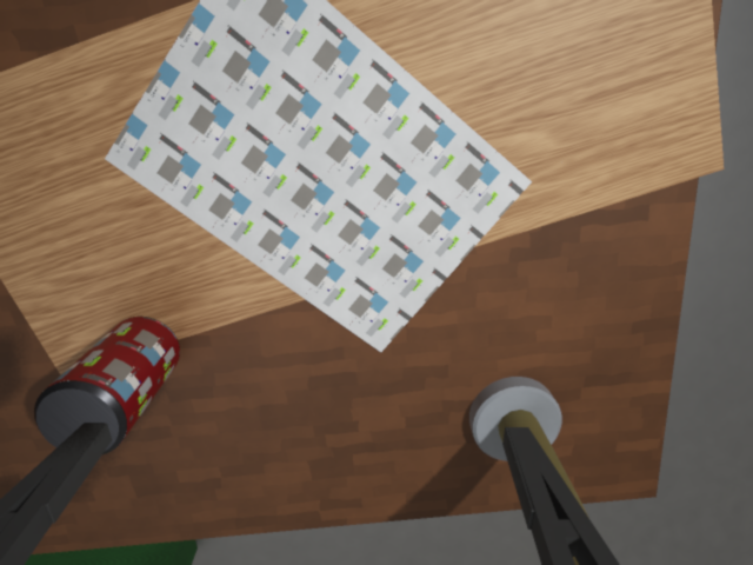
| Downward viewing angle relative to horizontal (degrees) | 70 deg |
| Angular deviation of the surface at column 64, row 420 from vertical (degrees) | 90 deg |
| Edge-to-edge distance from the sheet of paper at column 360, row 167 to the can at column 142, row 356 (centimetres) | 10.0 cm |
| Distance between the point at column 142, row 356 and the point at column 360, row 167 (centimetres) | 24.1 cm |
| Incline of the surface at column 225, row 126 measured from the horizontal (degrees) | 0 deg |
